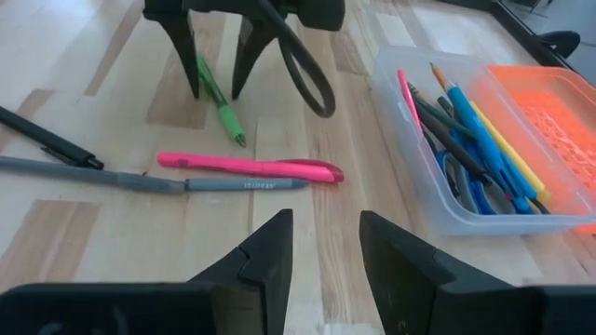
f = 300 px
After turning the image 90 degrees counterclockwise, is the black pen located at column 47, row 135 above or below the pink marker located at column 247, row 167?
Below
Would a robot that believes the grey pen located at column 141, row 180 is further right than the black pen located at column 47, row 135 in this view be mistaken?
No
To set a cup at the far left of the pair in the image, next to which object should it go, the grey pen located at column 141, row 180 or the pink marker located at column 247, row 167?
The grey pen
